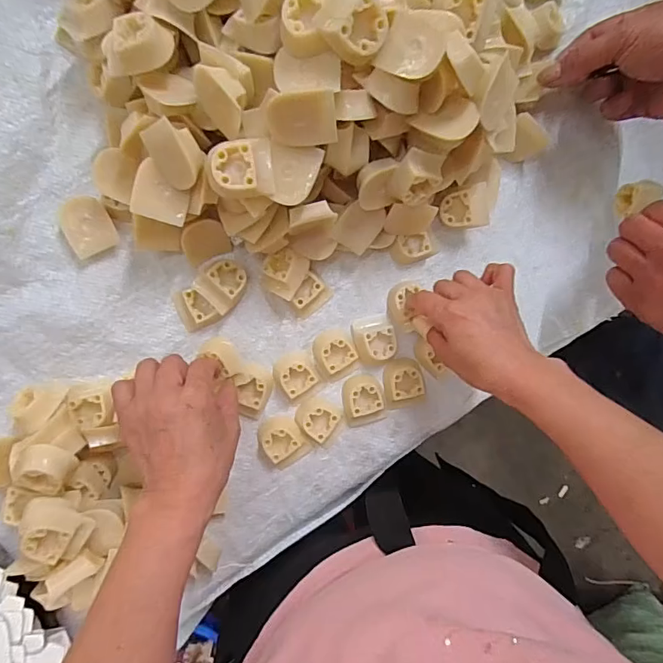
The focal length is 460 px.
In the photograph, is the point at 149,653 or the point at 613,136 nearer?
the point at 149,653

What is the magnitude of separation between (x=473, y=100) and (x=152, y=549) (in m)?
0.374

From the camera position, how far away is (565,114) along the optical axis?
45.3cm

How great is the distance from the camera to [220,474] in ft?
1.068

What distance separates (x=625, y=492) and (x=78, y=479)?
40.4cm

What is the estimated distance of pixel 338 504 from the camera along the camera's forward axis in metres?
0.458

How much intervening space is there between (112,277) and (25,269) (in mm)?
70

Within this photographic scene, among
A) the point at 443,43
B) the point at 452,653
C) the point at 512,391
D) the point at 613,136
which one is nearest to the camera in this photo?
the point at 452,653

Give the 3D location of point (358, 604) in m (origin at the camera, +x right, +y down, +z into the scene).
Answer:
(0.016, 0.162, 0.274)

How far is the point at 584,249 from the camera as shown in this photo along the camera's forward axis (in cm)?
46.1

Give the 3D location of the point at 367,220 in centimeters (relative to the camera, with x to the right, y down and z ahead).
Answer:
(3.1, -9.5, 39.8)

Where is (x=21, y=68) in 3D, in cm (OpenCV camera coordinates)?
(-25.6, -21.7, 38.7)

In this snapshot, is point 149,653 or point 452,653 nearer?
point 452,653

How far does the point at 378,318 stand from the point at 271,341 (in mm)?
105

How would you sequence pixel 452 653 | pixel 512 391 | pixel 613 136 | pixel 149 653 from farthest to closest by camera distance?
1. pixel 613 136
2. pixel 512 391
3. pixel 149 653
4. pixel 452 653

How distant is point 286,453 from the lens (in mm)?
429

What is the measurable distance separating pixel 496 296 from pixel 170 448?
0.275 metres

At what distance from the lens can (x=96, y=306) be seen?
16.18 inches

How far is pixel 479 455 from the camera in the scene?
1.208m

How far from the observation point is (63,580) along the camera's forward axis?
0.354 metres

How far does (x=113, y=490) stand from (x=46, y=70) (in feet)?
1.193

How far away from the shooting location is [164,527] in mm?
298

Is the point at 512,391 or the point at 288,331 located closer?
the point at 512,391
